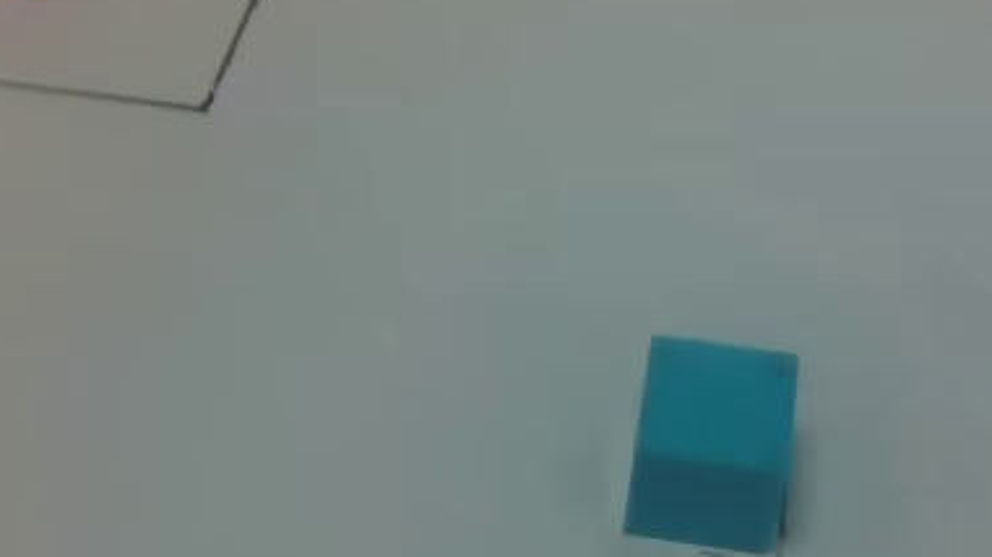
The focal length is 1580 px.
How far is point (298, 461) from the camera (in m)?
0.444
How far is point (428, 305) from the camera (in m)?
0.486
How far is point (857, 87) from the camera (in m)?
0.568
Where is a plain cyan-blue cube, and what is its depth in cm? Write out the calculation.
Location: (714, 428)
Endpoints: (701, 545), (730, 347)
Size in the image = sqrt((730 - 701)^2 + (545 - 347)^2) = 200 px
Real size ≈ 5.5 cm
Depth = focal length * real size / size in the image = 1580 * 5.5 / 200 = 43.5 cm
